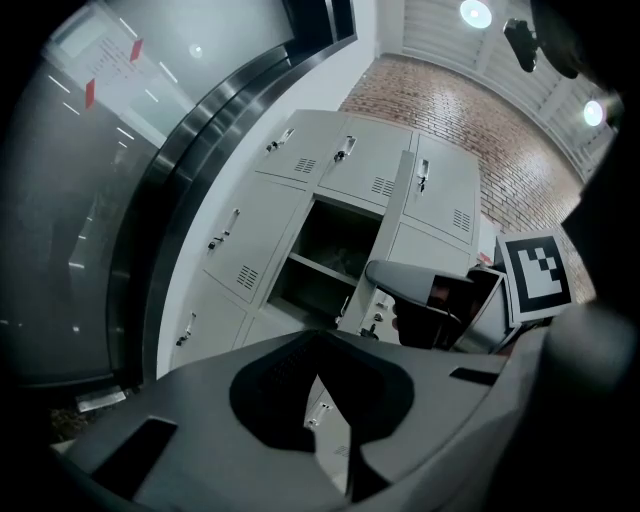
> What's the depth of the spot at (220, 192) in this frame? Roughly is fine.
About 516 millimetres.
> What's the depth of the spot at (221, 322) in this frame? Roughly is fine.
About 455 millimetres.
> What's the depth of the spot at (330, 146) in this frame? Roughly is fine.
About 523 millimetres.
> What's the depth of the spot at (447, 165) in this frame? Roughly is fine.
About 429 millimetres.
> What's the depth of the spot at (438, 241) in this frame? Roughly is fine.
About 390 millimetres.
